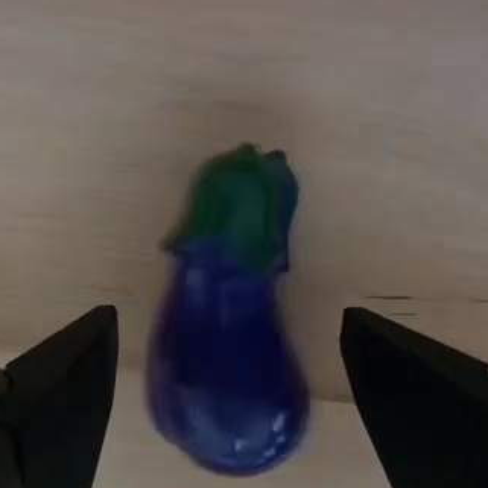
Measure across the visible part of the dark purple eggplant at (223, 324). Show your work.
Real span ~ 6.9 cm
Edge pixels: (215, 157), (232, 474)
Span in pixels = sqrt((232 - 215)**2 + (474 - 157)**2) = 317 px
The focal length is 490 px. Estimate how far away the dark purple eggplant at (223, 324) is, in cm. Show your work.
Distance = focal length * real span / span in pixels = 490 * 6.9 / 317 = 10.7 cm
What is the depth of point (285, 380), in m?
0.105
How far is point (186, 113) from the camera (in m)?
0.117
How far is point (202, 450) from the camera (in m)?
0.105
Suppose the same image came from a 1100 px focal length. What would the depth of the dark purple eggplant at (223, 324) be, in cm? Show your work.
Distance = focal length * real span / span in pixels = 1100 * 6.9 / 317 = 23.9 cm
